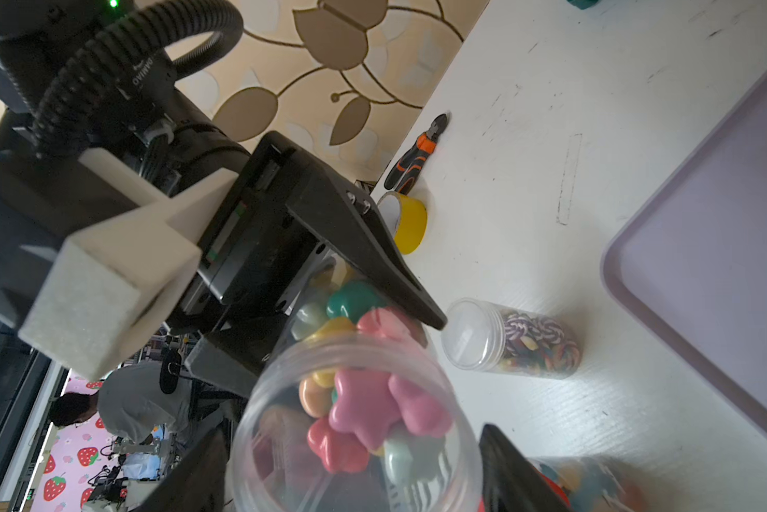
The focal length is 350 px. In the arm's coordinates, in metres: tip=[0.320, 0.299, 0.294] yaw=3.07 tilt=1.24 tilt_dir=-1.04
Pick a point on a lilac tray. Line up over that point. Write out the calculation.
Lilac tray: pixel (719, 260)
Spot straight below the gripper: (393, 448)
Gap right in the image ≈ 0.036 m
Gap up in the image ≈ 0.103 m
Image right, in the arm's axes = (cos(yaw), sin(yaw)) = (cos(3.07), sin(3.07)) = (-0.997, 0.072)
Image up, in the arm's axes = (-sin(yaw), cos(yaw)) = (-0.072, -0.997)
Move = gap right × image right + gap up × image up = 0.036 × (-0.997, 0.072) + 0.103 × (-0.072, -0.997) = (-0.043, -0.100) m
New position = tip + move = (0.320, 0.299) + (-0.043, -0.100) = (0.277, 0.199) m
Distance to move = √((-0.043)² + (-0.100)²) = 0.109 m
Lined up before the move (within 0.02 m)? 0.109 ≥ 0.02, so no
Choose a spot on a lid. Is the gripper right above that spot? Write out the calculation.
Lid: pixel (473, 340)
Spot straight below the gripper: (393, 448)
Gap right in the image ≈ -0.090 m, after correcting for the viewing angle (in raw pixels, the point is right of the landing spot)
Gap up in the image ≈ 0.061 m
Image right, in the arm's axes = (cos(yaw), sin(yaw)) = (cos(3.07), sin(3.07)) = (-0.997, 0.072)
Image up, in the arm's axes = (-sin(yaw), cos(yaw)) = (-0.072, -0.997)
Move = gap right × image right + gap up × image up = -0.090 × (-0.997, 0.072) + 0.061 × (-0.072, -0.997) = (0.085, -0.067) m
New position = tip + move = (0.320, 0.299) + (0.085, -0.067) = (0.405, 0.232) m
Distance to move = √(0.085² + (-0.067)²) = 0.108 m
Lined up (within 0.02 m)? 0.108 ≥ 0.02, so no
